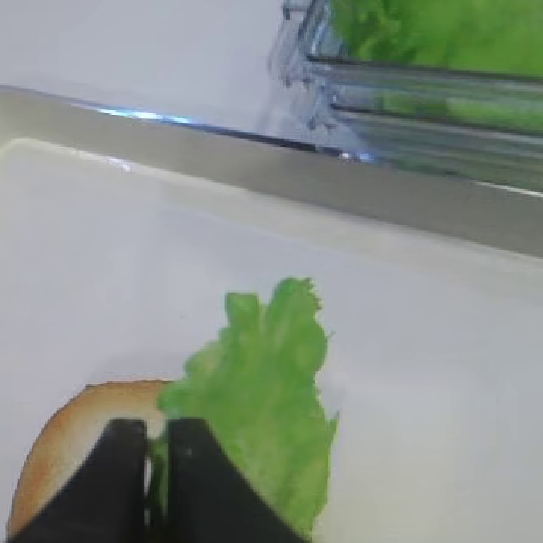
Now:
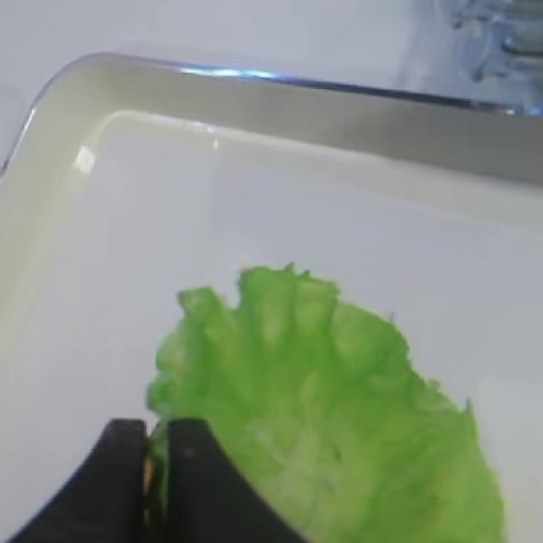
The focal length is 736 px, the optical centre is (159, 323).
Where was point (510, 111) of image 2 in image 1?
[346, 155]
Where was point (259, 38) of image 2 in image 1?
[145, 78]
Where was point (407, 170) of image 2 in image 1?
[267, 202]
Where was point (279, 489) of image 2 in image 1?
hidden
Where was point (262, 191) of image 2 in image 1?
[145, 217]
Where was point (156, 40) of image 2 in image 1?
[54, 74]
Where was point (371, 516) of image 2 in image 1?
hidden
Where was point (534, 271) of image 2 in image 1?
[365, 293]
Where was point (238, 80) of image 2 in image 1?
[121, 118]
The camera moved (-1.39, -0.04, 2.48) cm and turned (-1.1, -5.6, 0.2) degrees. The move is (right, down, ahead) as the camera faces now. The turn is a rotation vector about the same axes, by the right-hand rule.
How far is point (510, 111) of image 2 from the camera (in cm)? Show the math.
In image 1: (346, 155)
Lens distortion: small
With the camera's turn undone = (346, 155) rotated by (1.1, 5.6, -0.2) degrees = (425, 134)
Shift in x = 425 - 510 = -85 px
Pixels from centre = 425 - 159 = 266 px
Depth = (focal length * move right - pixels from centre * move ahead) / shift = (736 * (-1.39) - 266 * 2.48) / (-85) = (-1023.04 - 659.68) / (-85) = -1682.72 / (-85) = 19.8 cm
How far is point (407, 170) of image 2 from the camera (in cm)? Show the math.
In image 1: (267, 202)
Lens distortion: small
With the camera's turn undone = (267, 202) rotated by (1.1, 5.6, -0.2) degrees = (342, 184)
Shift in x = 342 - 407 = -65 px
Pixels from centre = 342 - 159 = 183 px
Depth = (focal length * move right - pixels from centre * move ahead) / shift = (736 * (-1.39) - 183 * 2.48) / (-65) = (-1023.04 - 453.84) / (-65) = -1476.88 / (-65) = 22.7 cm
